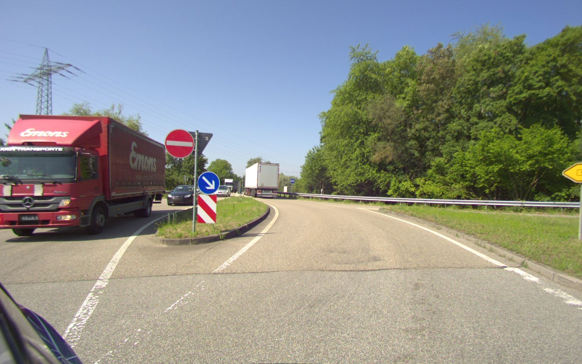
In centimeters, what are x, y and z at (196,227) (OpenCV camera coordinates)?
(-286, 144, 967)

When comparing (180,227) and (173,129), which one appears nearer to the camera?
(173,129)

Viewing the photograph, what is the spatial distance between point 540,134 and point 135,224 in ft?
91.2

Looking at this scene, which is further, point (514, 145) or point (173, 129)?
point (514, 145)

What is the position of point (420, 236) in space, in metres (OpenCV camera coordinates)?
(3.99, 1.60, 9.02)

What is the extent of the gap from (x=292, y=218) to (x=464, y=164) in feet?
72.1

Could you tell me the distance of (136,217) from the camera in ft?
45.6

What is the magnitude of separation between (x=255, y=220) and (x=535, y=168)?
2430 cm

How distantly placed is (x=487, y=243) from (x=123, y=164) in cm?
1166

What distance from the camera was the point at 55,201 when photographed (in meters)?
8.10

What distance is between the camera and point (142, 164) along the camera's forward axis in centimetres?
1317

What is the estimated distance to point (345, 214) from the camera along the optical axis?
16.1 meters

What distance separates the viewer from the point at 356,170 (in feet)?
108

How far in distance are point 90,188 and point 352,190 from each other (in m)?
32.6

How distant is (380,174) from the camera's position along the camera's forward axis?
33.7 m

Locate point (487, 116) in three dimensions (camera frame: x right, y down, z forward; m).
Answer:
(23.47, -7.27, 35.31)

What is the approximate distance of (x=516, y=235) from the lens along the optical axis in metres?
8.14

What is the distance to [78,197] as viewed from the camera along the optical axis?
27.3 feet

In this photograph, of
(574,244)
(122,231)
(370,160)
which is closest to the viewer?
(574,244)

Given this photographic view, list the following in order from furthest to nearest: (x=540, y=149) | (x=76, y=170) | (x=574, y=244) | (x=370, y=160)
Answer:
(x=370, y=160), (x=540, y=149), (x=76, y=170), (x=574, y=244)

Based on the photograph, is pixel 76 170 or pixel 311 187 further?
pixel 311 187

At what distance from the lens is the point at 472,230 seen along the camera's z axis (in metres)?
8.87

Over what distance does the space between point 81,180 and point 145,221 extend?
4.55 meters
